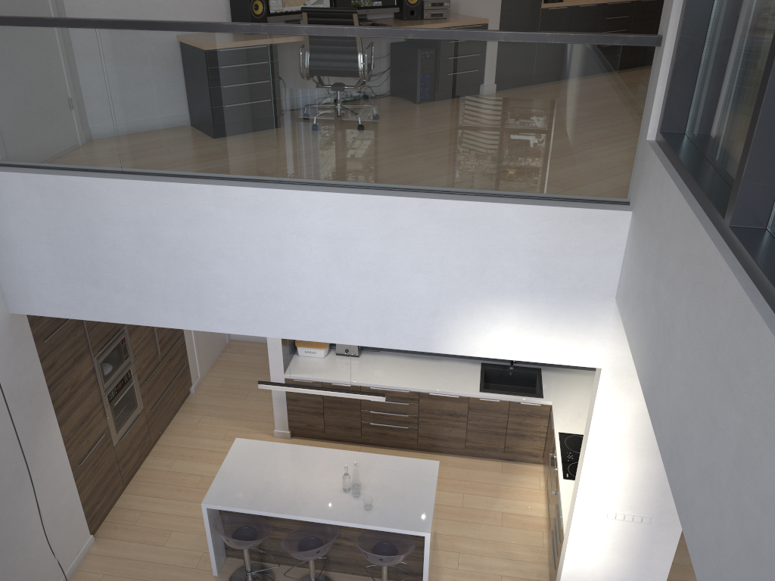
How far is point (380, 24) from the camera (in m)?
6.237
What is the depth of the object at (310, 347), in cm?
724.2
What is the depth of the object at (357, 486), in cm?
535.8
